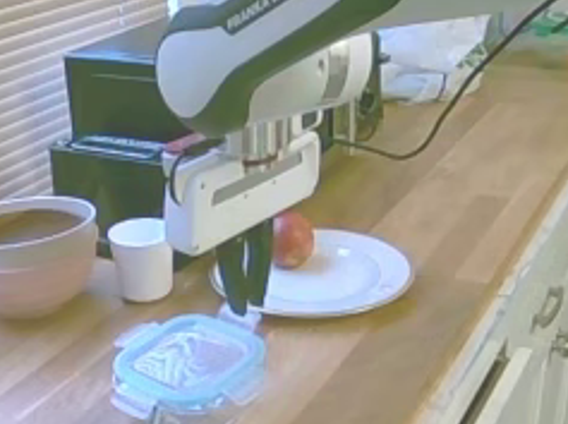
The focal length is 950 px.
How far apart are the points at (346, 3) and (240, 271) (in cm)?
37.9
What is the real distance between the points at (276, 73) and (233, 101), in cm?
4.6
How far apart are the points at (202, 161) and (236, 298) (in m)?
0.169
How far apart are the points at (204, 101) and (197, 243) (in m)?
0.174
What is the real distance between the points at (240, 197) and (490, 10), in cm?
33.2
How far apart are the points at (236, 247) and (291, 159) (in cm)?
10.2
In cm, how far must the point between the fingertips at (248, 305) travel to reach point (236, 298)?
1.8
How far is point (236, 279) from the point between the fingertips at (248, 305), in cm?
4.0
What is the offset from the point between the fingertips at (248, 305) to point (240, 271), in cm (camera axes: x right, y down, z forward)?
-0.9, -3.3, -3.8
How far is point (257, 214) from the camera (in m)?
0.892
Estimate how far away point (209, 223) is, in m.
0.841
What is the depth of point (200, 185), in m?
0.817
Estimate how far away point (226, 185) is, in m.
0.848
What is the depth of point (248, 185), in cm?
87.2
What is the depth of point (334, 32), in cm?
59.1
